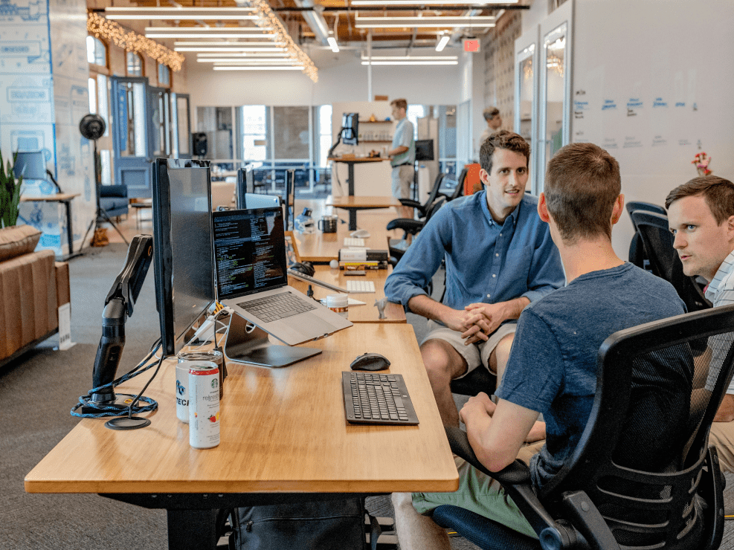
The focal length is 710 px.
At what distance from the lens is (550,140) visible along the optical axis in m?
5.60

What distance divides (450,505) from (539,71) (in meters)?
5.19

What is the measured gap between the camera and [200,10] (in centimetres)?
883

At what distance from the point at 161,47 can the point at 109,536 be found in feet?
38.5

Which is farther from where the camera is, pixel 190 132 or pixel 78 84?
pixel 190 132

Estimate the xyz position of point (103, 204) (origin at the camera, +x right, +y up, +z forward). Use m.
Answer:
(-3.73, 1.01, 10.27)

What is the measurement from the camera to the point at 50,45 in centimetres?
831

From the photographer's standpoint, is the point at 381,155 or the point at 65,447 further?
the point at 381,155

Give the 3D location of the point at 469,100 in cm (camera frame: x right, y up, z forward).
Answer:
(220, 374, 1525)

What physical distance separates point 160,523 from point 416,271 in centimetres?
125

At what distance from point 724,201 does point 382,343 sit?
1037 mm

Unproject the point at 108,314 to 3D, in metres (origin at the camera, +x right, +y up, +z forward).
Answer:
(-0.55, -0.09, 1.55)

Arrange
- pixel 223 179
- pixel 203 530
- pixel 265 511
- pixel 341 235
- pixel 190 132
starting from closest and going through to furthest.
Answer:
pixel 203 530, pixel 265 511, pixel 341 235, pixel 223 179, pixel 190 132

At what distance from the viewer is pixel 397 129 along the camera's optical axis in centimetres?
946

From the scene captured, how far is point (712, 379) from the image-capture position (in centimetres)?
124

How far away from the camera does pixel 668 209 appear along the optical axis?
2.11m

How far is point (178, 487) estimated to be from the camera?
1213 mm

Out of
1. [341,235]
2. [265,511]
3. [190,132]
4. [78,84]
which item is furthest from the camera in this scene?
[190,132]

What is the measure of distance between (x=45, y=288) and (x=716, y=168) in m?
4.50

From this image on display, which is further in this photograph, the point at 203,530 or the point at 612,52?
the point at 612,52

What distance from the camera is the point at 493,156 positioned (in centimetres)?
261

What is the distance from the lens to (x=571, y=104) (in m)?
4.97

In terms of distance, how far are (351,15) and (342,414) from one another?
512 inches
